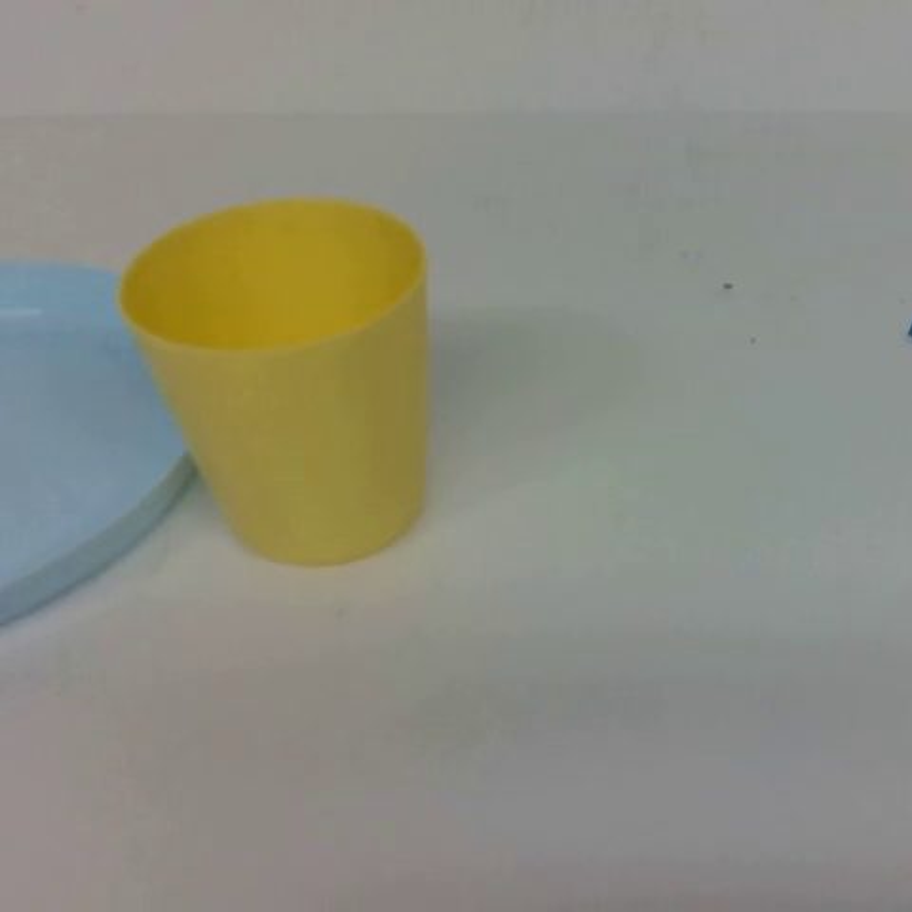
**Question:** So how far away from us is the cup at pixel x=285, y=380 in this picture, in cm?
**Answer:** 26.9cm

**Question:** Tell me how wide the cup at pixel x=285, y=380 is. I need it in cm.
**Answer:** 6.6cm

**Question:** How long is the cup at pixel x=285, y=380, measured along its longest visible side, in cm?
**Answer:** 10.1cm

